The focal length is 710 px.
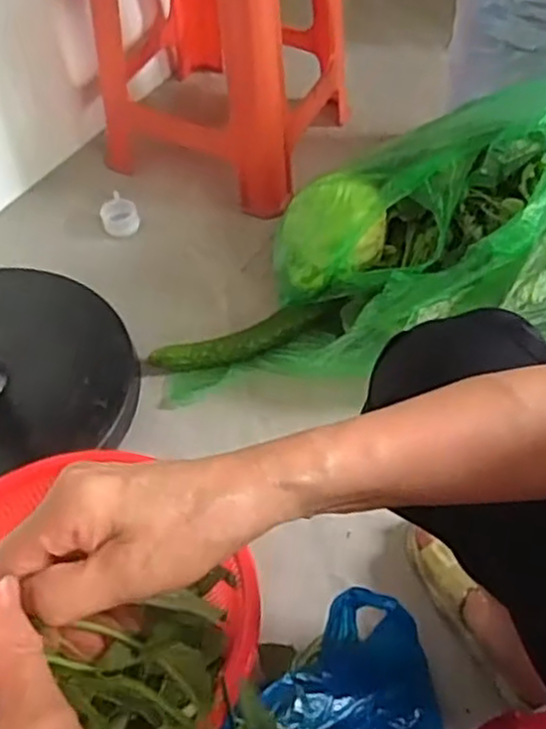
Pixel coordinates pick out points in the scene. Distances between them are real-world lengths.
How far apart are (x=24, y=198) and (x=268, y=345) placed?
0.504 metres

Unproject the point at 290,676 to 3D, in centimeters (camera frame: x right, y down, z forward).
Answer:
(1.7, 30.8, 69.2)

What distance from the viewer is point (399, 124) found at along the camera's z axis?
147.7 cm

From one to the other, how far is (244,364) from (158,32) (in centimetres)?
69.8

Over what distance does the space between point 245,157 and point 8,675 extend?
100.2cm

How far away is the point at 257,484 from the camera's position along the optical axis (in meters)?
0.321

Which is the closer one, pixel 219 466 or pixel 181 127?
pixel 219 466

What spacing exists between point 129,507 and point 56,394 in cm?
67.9

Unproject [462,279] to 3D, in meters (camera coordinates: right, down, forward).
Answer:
(0.230, -0.103, 0.860)

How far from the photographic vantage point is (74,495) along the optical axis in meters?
0.300

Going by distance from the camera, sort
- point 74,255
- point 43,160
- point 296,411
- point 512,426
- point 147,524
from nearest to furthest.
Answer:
point 147,524 → point 512,426 → point 296,411 → point 74,255 → point 43,160

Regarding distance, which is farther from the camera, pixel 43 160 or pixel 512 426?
pixel 43 160

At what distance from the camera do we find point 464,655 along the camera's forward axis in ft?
2.475

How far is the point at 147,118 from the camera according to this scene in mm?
1150

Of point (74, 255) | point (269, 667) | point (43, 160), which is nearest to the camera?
point (269, 667)

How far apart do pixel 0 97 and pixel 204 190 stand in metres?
0.333

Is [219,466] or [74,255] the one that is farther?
[74,255]

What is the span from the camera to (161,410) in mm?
970

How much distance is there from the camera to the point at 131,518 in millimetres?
300

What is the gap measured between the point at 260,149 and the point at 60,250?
349 mm

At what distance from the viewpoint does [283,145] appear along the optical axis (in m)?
1.146

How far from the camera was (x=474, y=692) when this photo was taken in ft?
2.418

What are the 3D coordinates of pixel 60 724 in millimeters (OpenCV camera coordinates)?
(-77, 130, 258)
